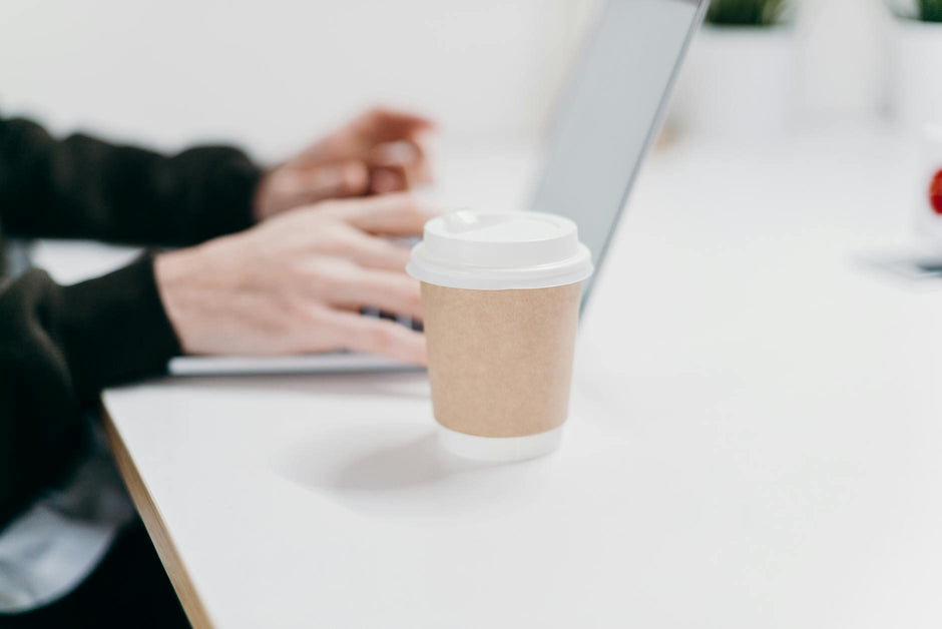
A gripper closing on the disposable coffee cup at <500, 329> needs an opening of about 6.8 centimetres.
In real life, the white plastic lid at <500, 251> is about 7.8 centimetres long.
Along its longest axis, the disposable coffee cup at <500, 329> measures 11.1 centimetres.
